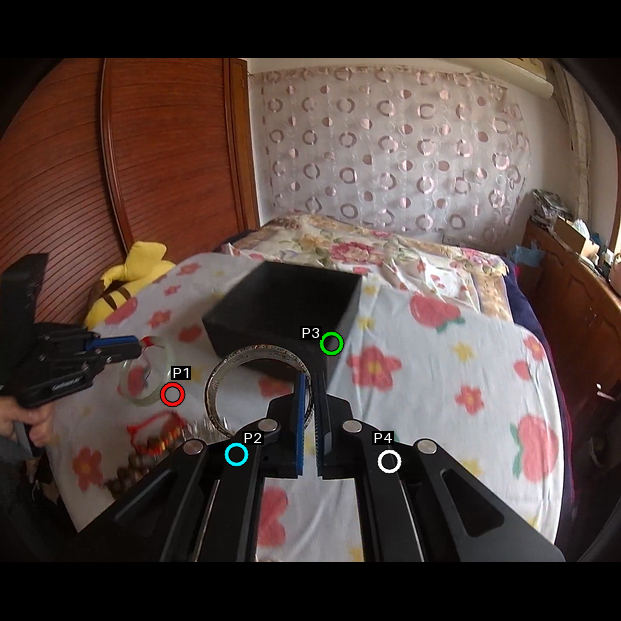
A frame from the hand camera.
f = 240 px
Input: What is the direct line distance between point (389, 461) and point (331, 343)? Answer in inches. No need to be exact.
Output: 5
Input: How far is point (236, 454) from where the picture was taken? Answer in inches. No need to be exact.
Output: 2
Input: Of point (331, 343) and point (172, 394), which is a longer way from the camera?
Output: point (172, 394)
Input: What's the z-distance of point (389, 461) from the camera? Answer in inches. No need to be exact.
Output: 2
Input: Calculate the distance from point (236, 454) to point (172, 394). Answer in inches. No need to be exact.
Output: 8
